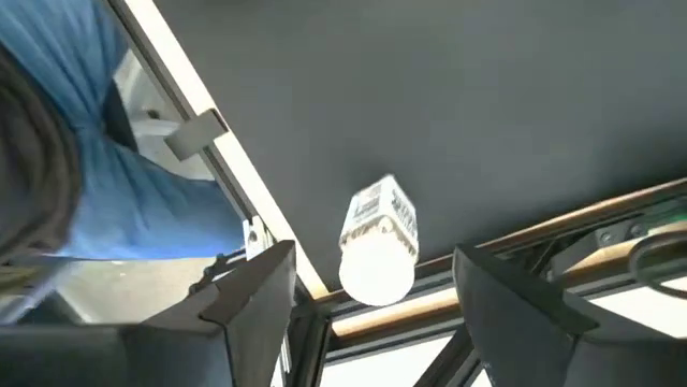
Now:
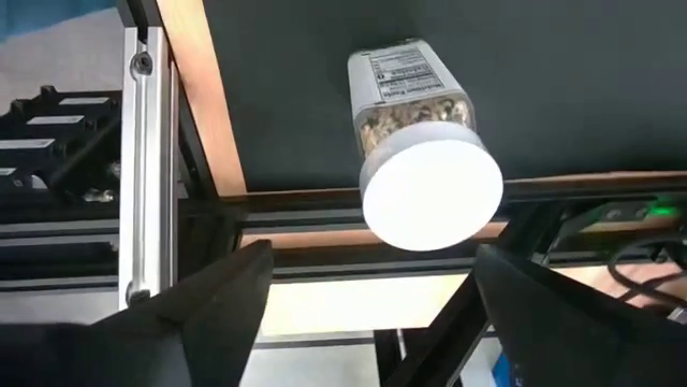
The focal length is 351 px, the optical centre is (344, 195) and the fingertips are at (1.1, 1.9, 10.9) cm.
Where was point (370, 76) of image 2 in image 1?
[353, 211]
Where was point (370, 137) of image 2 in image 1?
[344, 249]
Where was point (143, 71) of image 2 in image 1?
[254, 240]
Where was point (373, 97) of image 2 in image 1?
[349, 225]
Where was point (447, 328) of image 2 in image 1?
[451, 359]
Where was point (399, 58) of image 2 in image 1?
[370, 194]
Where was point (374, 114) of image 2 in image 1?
[344, 237]
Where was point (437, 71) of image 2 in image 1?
[381, 201]
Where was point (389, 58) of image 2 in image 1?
[366, 195]
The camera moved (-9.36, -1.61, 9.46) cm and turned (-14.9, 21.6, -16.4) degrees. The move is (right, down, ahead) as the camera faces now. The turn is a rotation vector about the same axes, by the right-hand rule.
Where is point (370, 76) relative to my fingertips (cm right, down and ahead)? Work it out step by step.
Same point in image 1: (353, 211)
Lens distortion: small
With the camera's turn undone = (353, 211) rotated by (14.9, -21.6, 16.4) degrees = (224, 98)
Shift in x = 224 - 370 = -146 px
Pixels from centre = 224 - 344 = -120 px
Depth = (focal length · move right - pixels from centre · move ahead) / shift = (351 · (-9.36) - (-120) · 9.46) / (-146) = (-3285.36 - (-1135.2)) / (-146) = -2150.16 / (-146) = 14.7 cm
Right of the camera = (x - centre x) · depth / focal length = (370 - 344) · 14.7 / 351 = 1.1 cm
Down from the camera = (y - centre y) · depth / focal length = (76 - 195) · 14.7 / 351 = -5.0 cm
From the fingertips = (right, down, depth) - fingertips = (1.1, -5.0, 14.7) - (1.1, 1.9, 10.9) = (0.0, -6.9, 3.8) cm
Would closing now pinch that exact spot? no
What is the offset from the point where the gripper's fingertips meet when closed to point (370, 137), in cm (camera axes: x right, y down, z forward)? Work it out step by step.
Same point in image 1: (344, 249)
Lens distortion: small
With the camera's turn undone = (344, 249) rotated by (14.9, -21.6, 16.4) degrees = (203, 135)
Shift in x = 203 - 370 = -167 px
Pixels from centre = 203 - 344 = -141 px
Depth = (focal length · move right - pixels from centre · move ahead) / shift = (351 · (-9.36) - (-141) · 9.46) / (-167) = (-3285.36 - (-1333.86)) / (-167) = -1951.5 / (-167) = 11.7 cm
Right of the camera = (x - centre x) · depth / focal length = (370 - 344) · 11.7 / 351 = 0.9 cm
Down from the camera = (y - centre y) · depth / focal length = (137 - 195) · 11.7 / 351 = -1.9 cm
From the fingertips = (right, down, depth) - fingertips = (0.9, -1.9, 11.7) - (1.1, 1.9, 10.9) = (-0.2, -3.8, 0.8) cm
Would closing now pinch that exact spot? no
